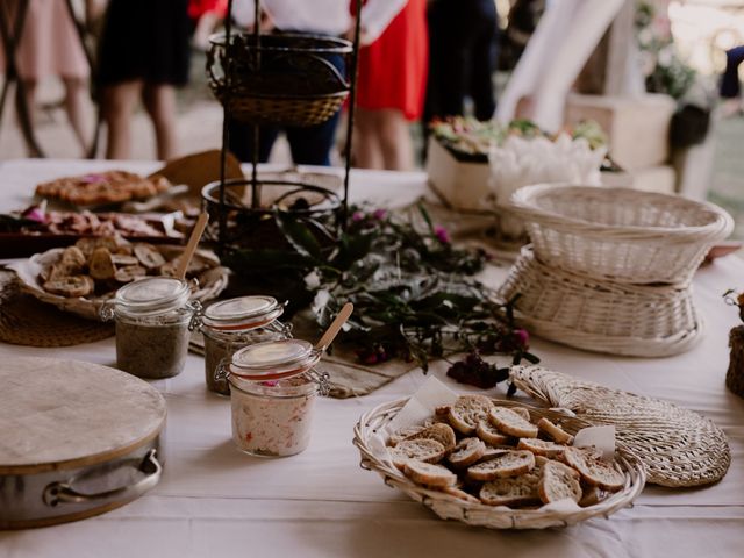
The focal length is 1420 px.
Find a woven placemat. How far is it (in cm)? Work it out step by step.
Position in the image: (639, 427)
Endpoints: (514, 366), (728, 466)
Span in pixels = √((728 − 514)² + (466 − 366)²) = 236 px
True span ≈ 26.0 cm
Depth = focal length × true span ÷ span in pixels = 1420 × 26.0 ÷ 236 = 156.4 cm
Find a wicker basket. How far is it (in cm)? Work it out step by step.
Position in the image: (484, 510)
Endpoints: (360, 462), (632, 499)
Span in pixels = √((632 − 360)² + (499 − 462)²) = 275 px
True span ≈ 25.4 cm
Depth = focal length × true span ÷ span in pixels = 1420 × 25.4 ÷ 275 = 131.2 cm
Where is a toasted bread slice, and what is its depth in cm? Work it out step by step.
Position in the image: (502, 465)
Endpoints: (467, 474), (534, 458)
Span in pixels = √((534 − 467)² + (474 − 458)²) = 69 px
True span ≈ 6.5 cm
Depth = focal length × true span ÷ span in pixels = 1420 × 6.5 ÷ 69 = 133.8 cm
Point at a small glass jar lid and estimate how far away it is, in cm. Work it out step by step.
Position in the image: (274, 359)
Endpoints: (230, 366), (320, 353)
Span in pixels = √((320 − 230)² + (366 − 353)²) = 91 px
True span ≈ 9.0 cm
Depth = focal length × true span ÷ span in pixels = 1420 × 9.0 ÷ 91 = 140.4 cm
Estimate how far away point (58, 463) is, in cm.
129.0
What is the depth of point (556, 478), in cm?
134.0
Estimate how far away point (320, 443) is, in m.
1.527
